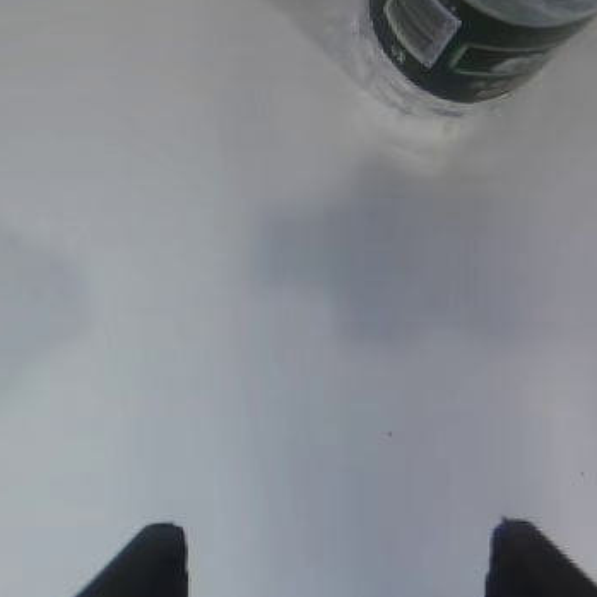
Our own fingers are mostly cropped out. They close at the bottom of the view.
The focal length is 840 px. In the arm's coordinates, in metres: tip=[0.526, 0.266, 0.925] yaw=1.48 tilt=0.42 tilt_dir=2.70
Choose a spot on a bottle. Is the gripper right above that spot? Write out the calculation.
Bottle: at (469, 40)
Going straight down, the gripper lands at: (261, 471)
Offset right in the picture ≈ 0.047 m
Offset up in the picture ≈ 0.117 m
Picture right, in the arm's axes = (cos(yaw), sin(yaw)) = (cos(1.48), sin(1.48)) = (0.091, 0.996)
Picture up, in the arm's axes = (-sin(yaw), cos(yaw)) = (-0.996, 0.091)
Move = offset right * picture right + offset up * picture up = 0.047 * (0.091, 0.996) + 0.117 * (-0.996, 0.091) = (-0.112, 0.057) m
New position = tip + move = (0.526, 0.266) + (-0.112, 0.057) = (0.414, 0.323) m
Distance to move = sqrt((-0.112)^2 + 0.057^2) = 0.126 m
Lined up (within 0.02 m)? 0.126 >= 0.02, so no
